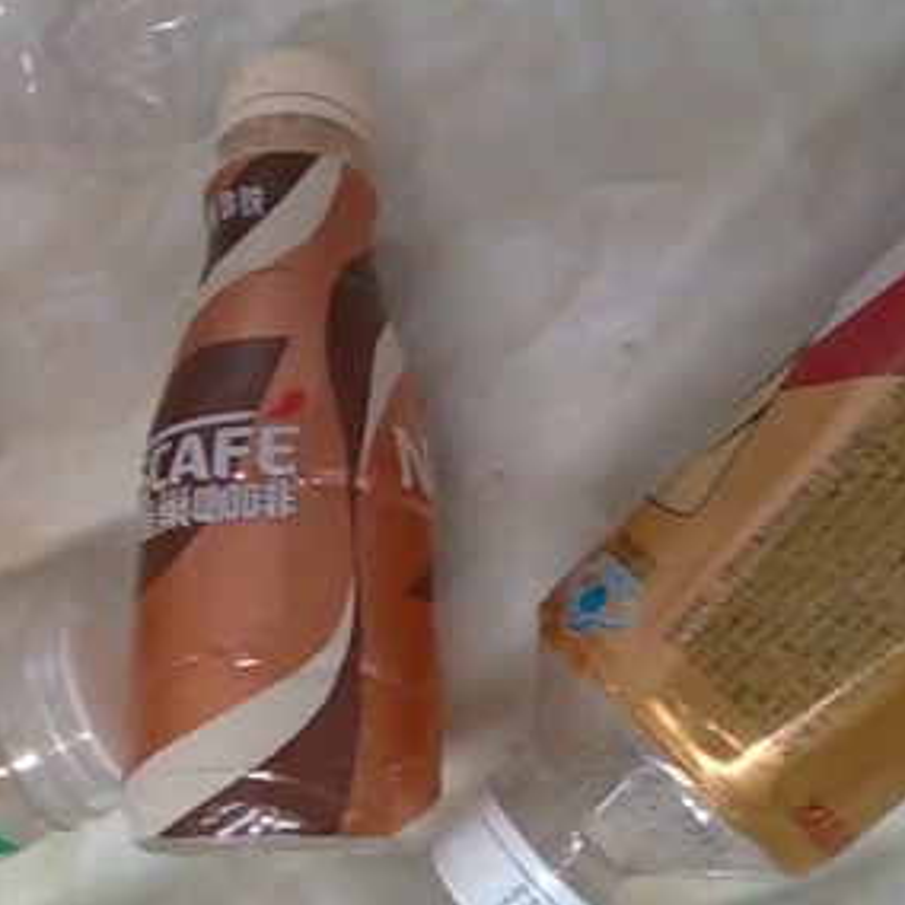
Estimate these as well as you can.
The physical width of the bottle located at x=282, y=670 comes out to 5.3cm.
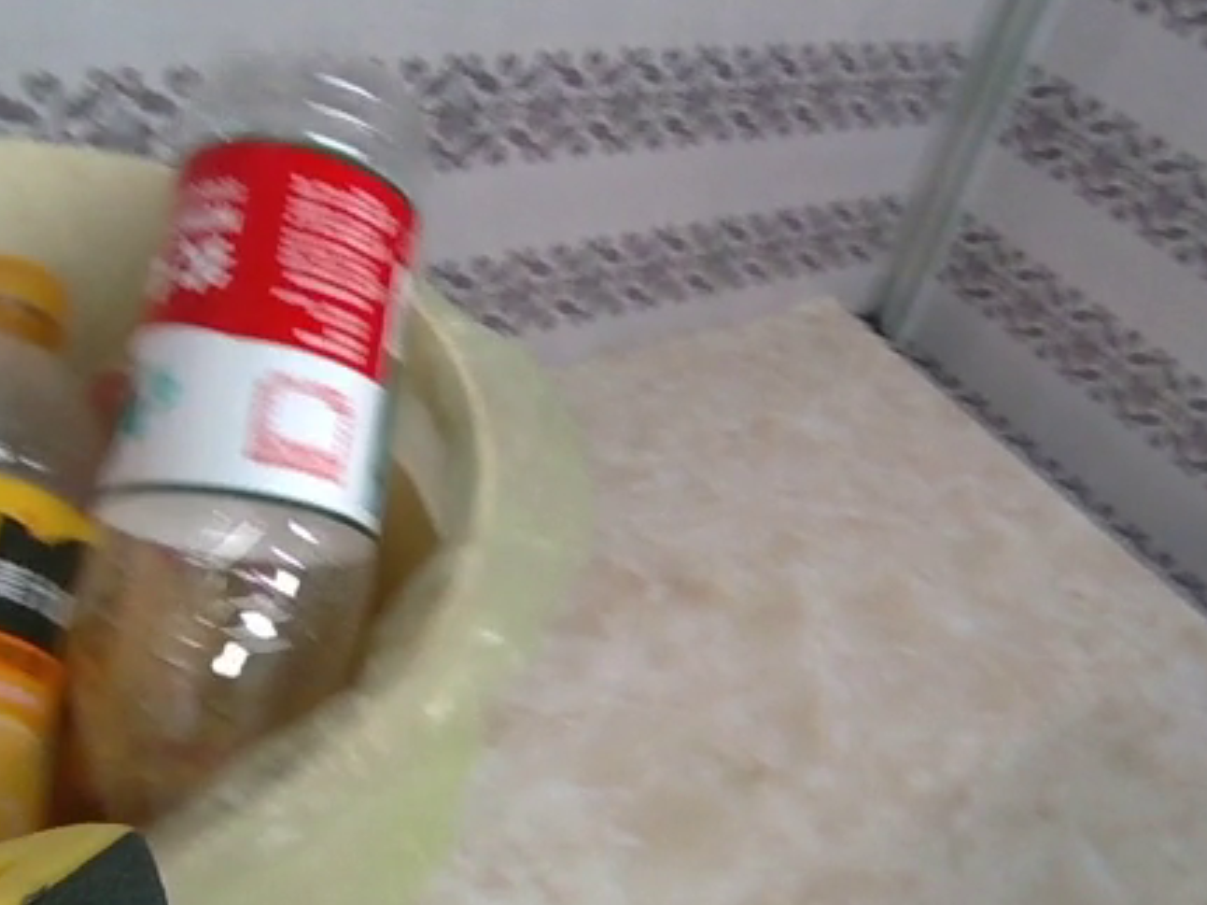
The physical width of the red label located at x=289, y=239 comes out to 5.3cm.
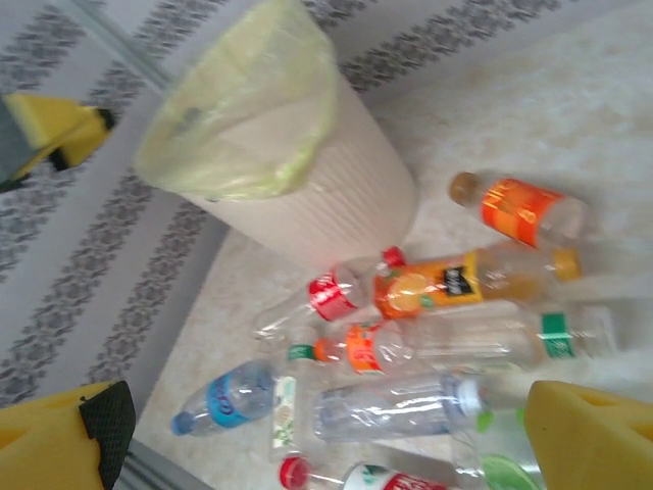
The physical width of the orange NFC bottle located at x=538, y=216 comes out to 5.5cm.
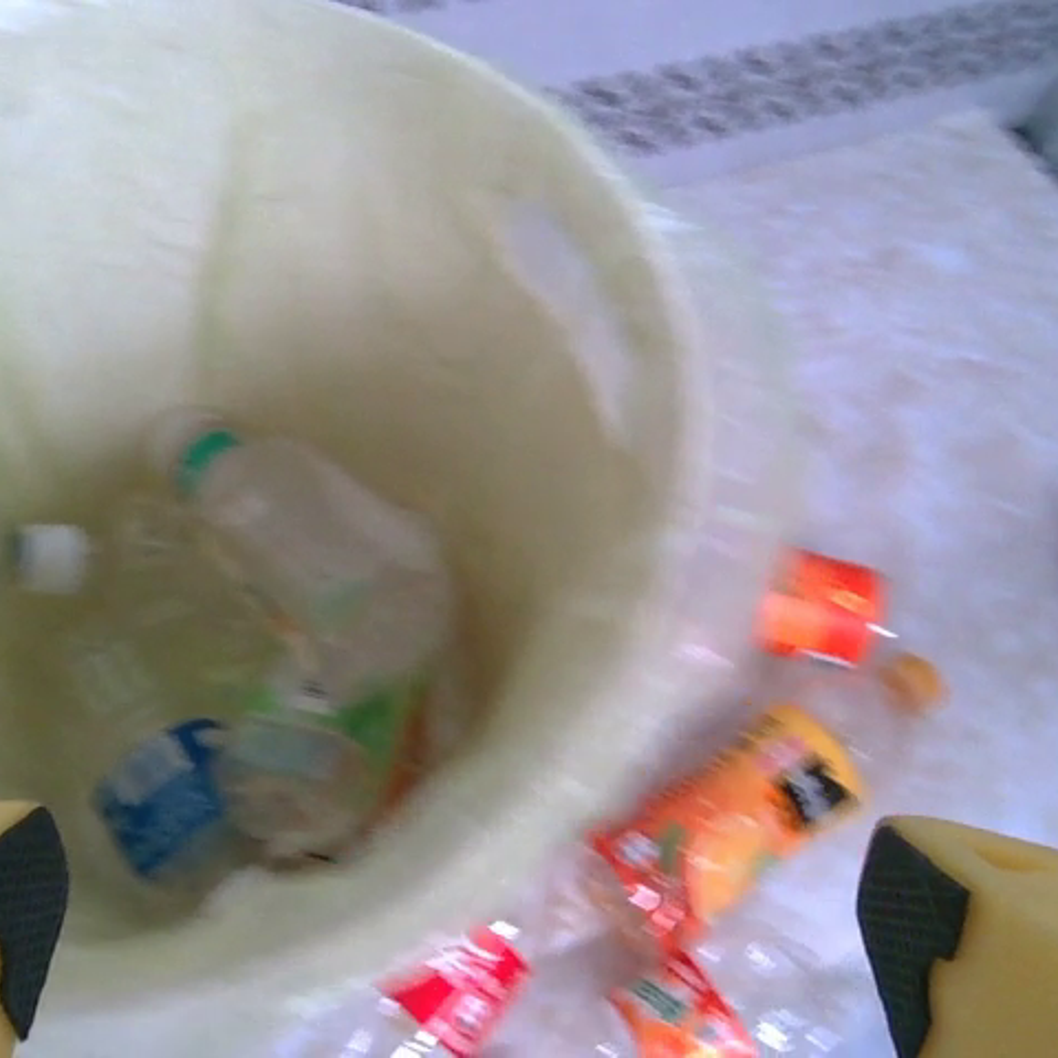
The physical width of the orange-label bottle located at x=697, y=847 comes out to 5.0cm.
